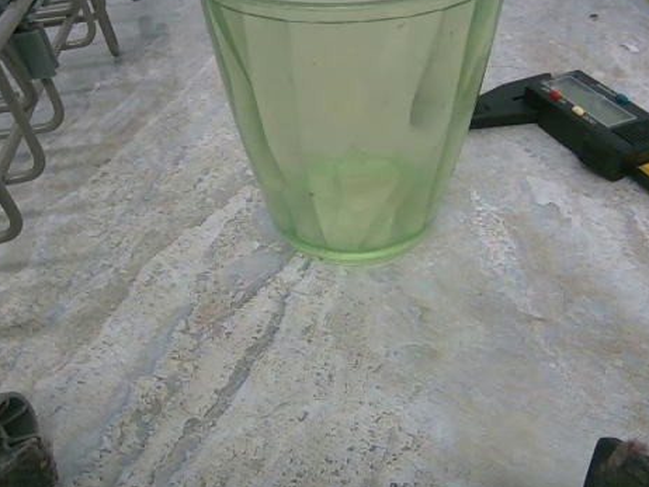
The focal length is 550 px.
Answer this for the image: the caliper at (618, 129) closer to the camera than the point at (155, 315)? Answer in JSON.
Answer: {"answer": false}
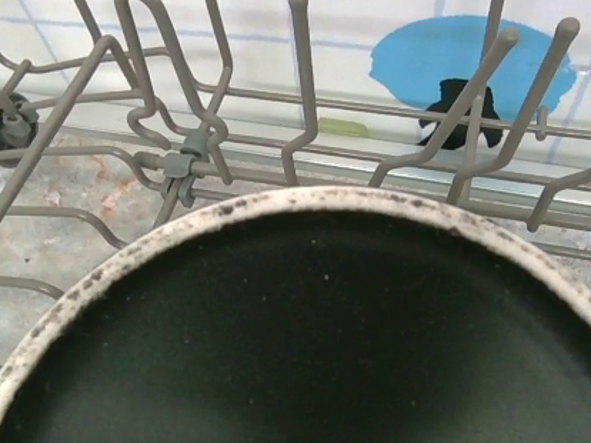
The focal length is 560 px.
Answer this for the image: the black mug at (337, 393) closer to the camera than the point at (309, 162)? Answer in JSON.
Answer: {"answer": true}
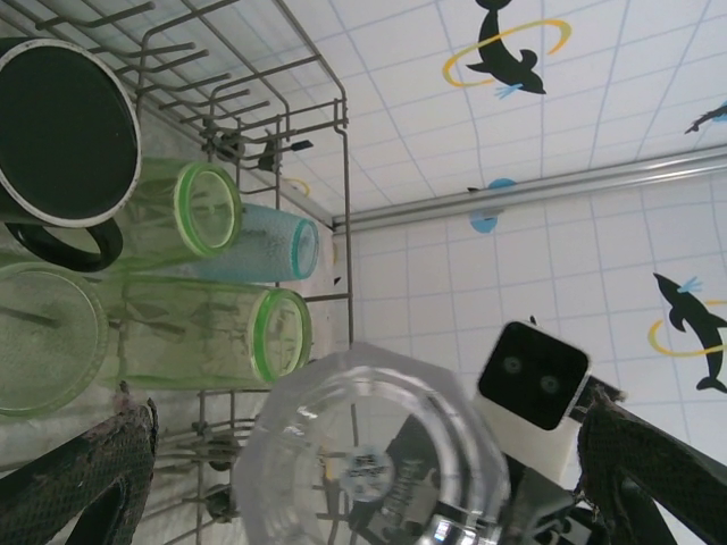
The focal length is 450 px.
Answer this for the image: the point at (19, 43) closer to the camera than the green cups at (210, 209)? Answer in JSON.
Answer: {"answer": true}
